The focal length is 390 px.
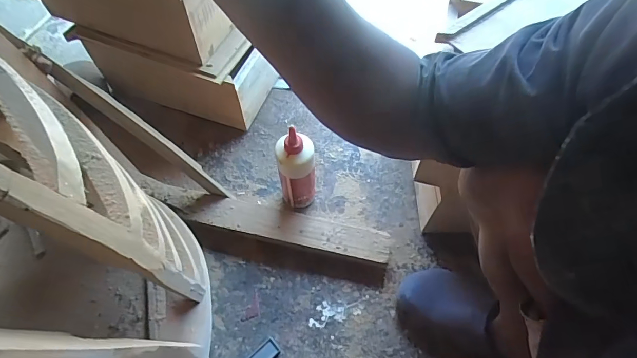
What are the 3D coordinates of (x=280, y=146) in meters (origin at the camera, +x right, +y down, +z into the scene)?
(-0.063, -0.054, 0.635)

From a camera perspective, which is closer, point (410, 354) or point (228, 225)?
point (410, 354)

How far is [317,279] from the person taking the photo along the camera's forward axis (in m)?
0.719

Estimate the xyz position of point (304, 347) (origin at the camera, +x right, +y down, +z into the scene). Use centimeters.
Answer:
(-2.3, 28.2, 66.5)

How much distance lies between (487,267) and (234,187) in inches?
21.28

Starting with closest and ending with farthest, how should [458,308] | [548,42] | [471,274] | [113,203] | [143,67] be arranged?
1. [548,42]
2. [113,203]
3. [458,308]
4. [471,274]
5. [143,67]

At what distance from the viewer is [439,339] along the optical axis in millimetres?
648

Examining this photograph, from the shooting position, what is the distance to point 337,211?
783 millimetres

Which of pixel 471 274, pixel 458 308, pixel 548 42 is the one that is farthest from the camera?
pixel 471 274

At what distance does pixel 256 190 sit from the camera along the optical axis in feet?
2.635

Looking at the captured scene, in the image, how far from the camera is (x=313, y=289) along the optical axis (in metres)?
0.713

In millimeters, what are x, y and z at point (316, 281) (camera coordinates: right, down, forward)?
(-3, 186, 718)

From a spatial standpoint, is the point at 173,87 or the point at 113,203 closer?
the point at 113,203

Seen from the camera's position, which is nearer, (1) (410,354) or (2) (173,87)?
(1) (410,354)

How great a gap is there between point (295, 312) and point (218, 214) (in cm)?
22.5

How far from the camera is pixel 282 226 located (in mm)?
722

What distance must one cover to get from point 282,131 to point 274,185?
0.453 feet

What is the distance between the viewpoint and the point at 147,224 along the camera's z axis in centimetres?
37.9

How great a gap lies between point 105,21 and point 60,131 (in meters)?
0.603

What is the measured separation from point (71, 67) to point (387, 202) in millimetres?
770

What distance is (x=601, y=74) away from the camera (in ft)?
0.680

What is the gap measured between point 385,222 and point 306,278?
0.190m

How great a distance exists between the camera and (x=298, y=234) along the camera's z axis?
714mm
